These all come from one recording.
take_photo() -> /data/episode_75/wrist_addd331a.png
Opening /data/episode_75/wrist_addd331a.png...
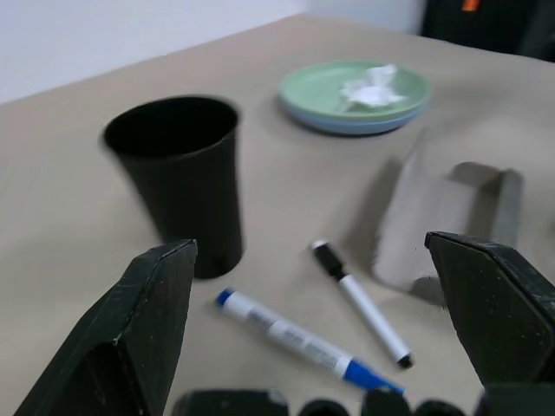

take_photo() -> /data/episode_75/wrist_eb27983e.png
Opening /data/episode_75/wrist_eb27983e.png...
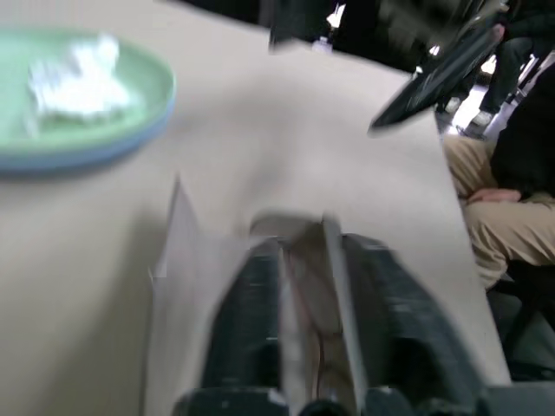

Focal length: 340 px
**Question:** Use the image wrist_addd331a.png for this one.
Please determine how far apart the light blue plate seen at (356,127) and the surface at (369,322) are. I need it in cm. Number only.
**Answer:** 23.0

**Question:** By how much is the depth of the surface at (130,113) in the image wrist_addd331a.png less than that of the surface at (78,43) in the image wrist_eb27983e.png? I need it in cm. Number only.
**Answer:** 7.1

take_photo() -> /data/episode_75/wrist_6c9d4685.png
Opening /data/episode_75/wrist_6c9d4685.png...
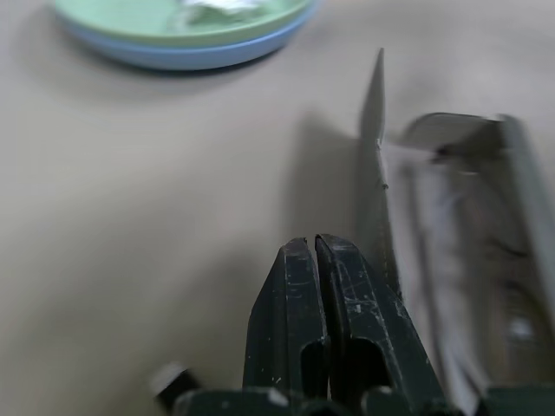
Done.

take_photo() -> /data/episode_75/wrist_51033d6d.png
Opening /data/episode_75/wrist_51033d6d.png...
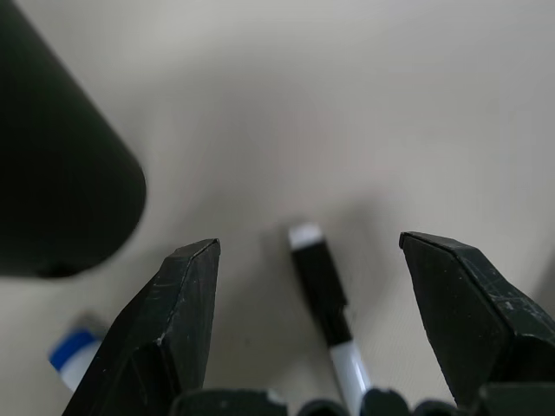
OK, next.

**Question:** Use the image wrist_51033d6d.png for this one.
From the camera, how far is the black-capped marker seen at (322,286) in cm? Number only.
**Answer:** 12.8

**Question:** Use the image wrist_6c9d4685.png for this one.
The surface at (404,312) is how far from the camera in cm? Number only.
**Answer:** 6.6

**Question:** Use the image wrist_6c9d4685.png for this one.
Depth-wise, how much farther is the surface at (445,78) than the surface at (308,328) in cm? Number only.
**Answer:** 16.7

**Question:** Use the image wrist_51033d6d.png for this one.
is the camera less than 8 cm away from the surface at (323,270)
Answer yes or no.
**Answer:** No

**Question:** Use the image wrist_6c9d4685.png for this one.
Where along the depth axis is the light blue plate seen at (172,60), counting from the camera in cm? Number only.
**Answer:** 20.3

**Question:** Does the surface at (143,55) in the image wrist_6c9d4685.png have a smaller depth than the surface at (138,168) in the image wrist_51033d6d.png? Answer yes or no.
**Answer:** No

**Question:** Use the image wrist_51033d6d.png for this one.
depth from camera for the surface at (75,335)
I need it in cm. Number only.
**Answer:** 12.6

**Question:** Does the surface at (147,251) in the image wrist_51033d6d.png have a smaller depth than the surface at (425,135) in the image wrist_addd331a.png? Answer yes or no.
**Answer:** Yes

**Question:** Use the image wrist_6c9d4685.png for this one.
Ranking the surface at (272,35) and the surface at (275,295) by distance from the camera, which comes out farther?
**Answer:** surface at (272,35)

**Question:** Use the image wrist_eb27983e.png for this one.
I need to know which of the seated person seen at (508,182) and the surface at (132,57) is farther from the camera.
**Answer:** seated person seen at (508,182)

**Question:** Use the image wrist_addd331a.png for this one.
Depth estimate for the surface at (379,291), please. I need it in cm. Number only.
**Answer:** 24.8

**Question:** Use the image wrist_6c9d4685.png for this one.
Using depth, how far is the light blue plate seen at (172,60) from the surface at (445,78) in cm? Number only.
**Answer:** 17.8

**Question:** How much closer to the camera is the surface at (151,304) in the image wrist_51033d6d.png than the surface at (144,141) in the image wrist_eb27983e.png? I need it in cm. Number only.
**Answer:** 18.4

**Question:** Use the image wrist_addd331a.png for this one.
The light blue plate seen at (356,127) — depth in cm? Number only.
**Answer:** 38.3

